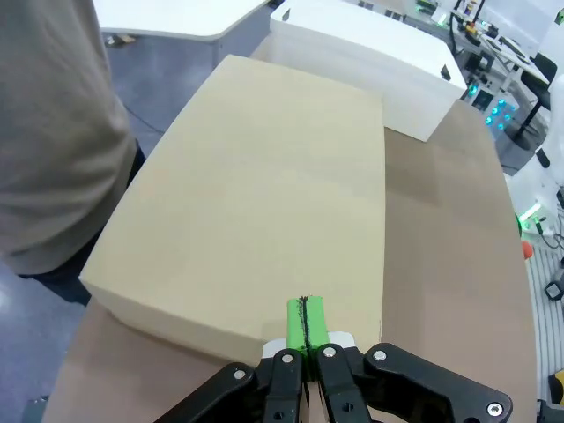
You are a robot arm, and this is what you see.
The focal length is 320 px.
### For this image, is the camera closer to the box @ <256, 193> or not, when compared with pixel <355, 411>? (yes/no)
no

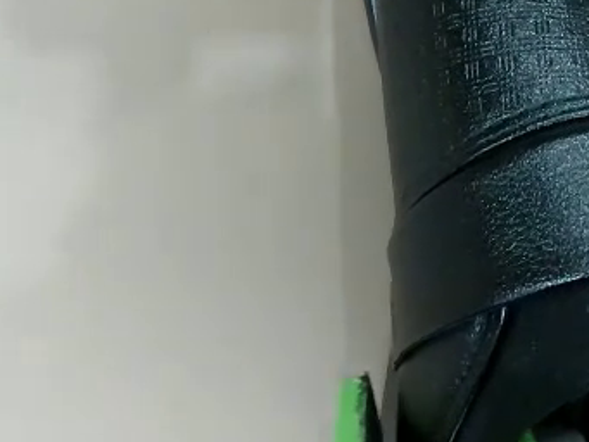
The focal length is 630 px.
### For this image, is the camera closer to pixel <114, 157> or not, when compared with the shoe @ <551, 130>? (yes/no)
no

